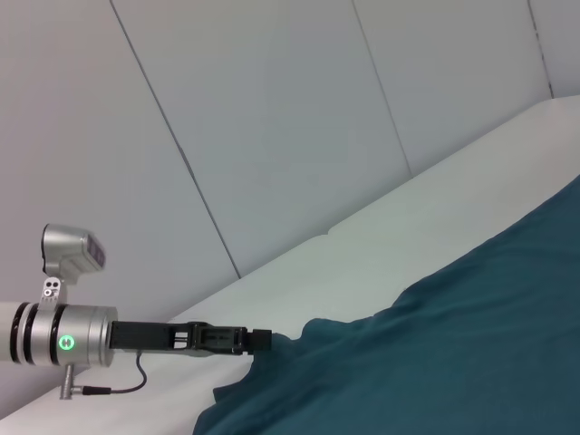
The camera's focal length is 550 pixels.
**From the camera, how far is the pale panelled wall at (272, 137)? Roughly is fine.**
around 91 cm

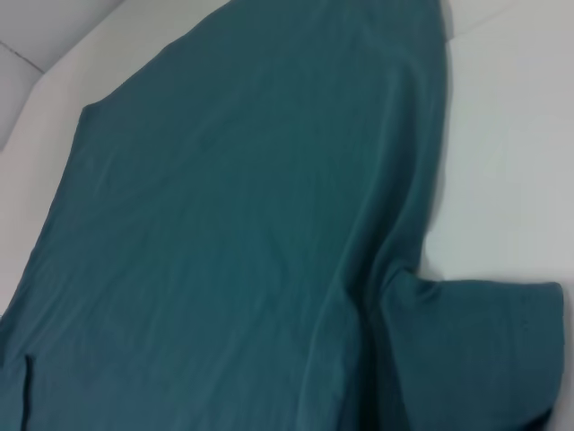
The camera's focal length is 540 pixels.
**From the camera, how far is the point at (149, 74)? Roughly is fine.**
around 70 cm

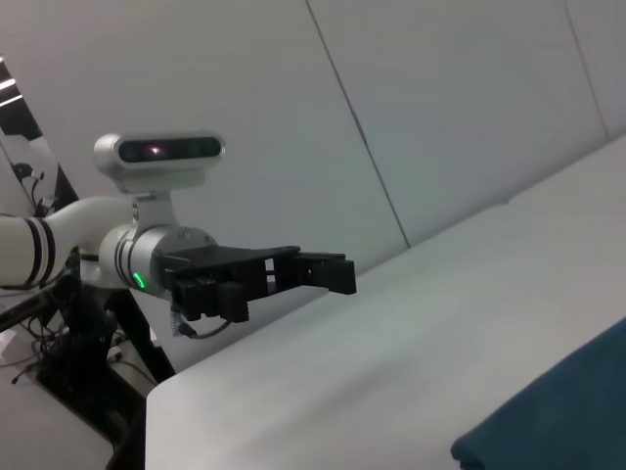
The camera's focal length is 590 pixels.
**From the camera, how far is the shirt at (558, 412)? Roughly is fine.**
around 41 cm

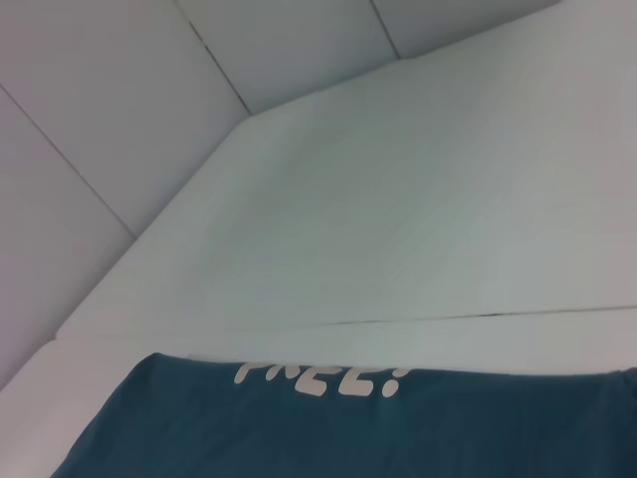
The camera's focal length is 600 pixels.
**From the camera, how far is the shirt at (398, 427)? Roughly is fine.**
around 41 cm

